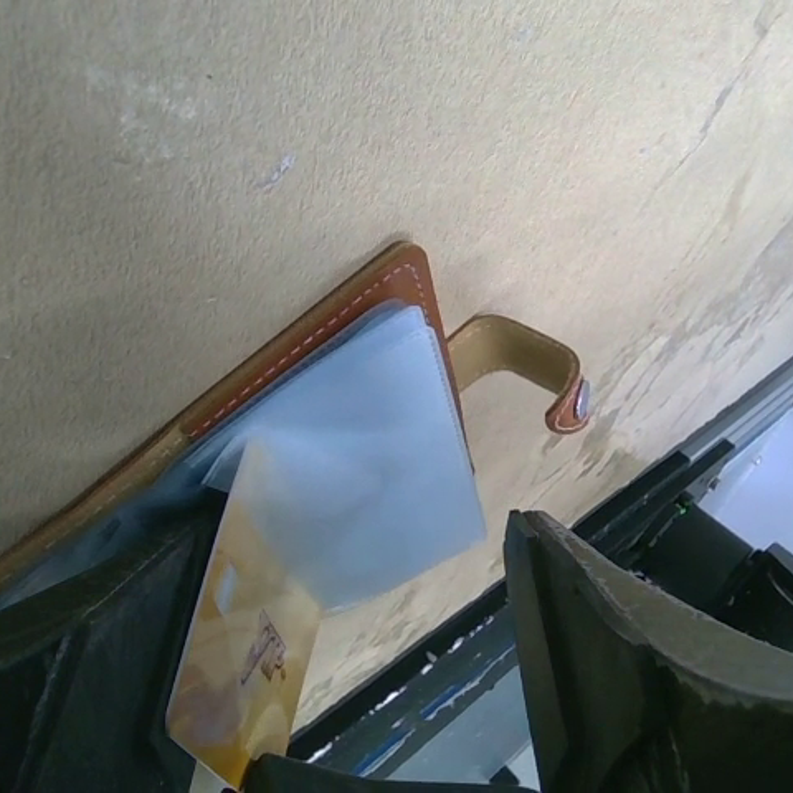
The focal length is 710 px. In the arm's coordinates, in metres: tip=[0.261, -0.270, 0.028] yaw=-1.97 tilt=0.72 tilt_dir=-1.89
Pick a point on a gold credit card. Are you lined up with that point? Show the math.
Gold credit card: pixel (251, 636)
Spot straight below the gripper: (316, 468)
Error right in the picture ≈ -0.028 m
Error up in the picture ≈ -0.026 m
Picture right, in the arm's axes = (cos(yaw), sin(yaw)) = (cos(-1.97), sin(-1.97)) = (-0.389, -0.921)
Picture up, in the arm's axes = (-sin(yaw), cos(yaw)) = (0.921, -0.389)
Move = error right × picture right + error up × picture up = -0.028 × (-0.389, -0.921) + (-0.026) × (0.921, -0.389) = (-0.013, 0.036) m
New position = tip + move = (0.261, -0.270) + (-0.013, 0.036) = (0.248, -0.234) m
Length of the move = √((-0.013)² + 0.036²) = 0.038 m
Lined up (within 0.02 m)? 0.038 ≥ 0.02, so no
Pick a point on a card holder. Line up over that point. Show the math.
Card holder: pixel (494, 346)
Spot straight below the gripper: (316, 468)
Error right in the picture ≈ 0.061 m
Error up in the picture ≈ 0.001 m
Picture right, in the arm's axes = (cos(yaw), sin(yaw)) = (cos(-1.97), sin(-1.97)) = (-0.389, -0.921)
Picture up, in the arm's axes = (-sin(yaw), cos(yaw)) = (0.921, -0.389)
Move = error right × picture right + error up × picture up = 0.061 × (-0.389, -0.921) + 0.001 × (0.921, -0.389) = (-0.023, -0.057) m
New position = tip + move = (0.261, -0.270) + (-0.023, -0.057) = (0.238, -0.327) m
Length of the move = √((-0.023)² + (-0.057)²) = 0.061 m
Lined up already (within 0.02 m)? 0.061 ≥ 0.02, so no
